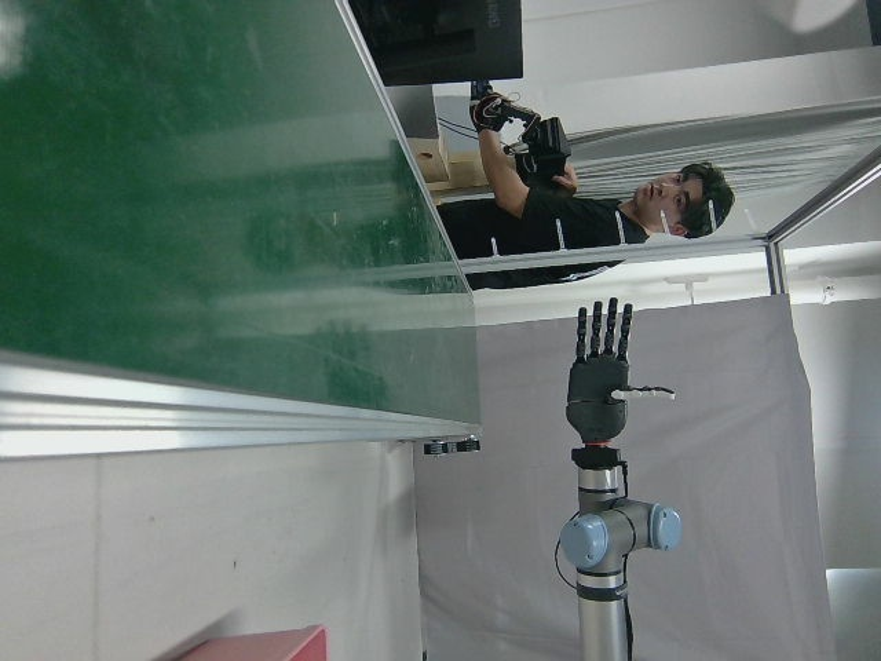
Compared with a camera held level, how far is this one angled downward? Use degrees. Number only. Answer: 7
